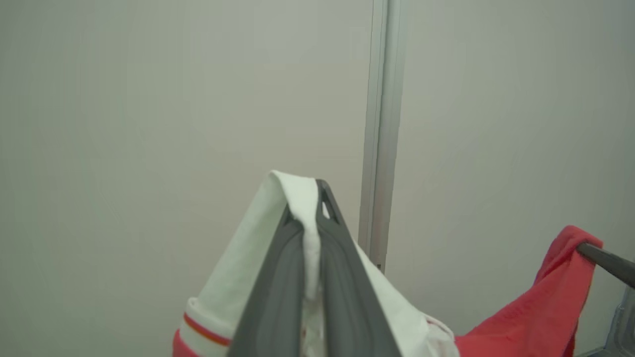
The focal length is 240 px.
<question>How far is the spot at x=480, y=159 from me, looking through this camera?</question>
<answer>Its depth is about 49.0 centimetres.</answer>
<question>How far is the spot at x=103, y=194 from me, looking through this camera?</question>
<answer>Its depth is about 34.1 centimetres.</answer>
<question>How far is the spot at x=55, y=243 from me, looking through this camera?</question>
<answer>Its depth is about 33.4 centimetres.</answer>
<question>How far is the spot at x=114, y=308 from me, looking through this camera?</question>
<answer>Its depth is about 36.6 centimetres.</answer>
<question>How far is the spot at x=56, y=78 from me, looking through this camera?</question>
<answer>Its depth is about 31.2 centimetres.</answer>
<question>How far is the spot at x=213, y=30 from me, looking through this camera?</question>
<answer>Its depth is about 35.0 centimetres.</answer>
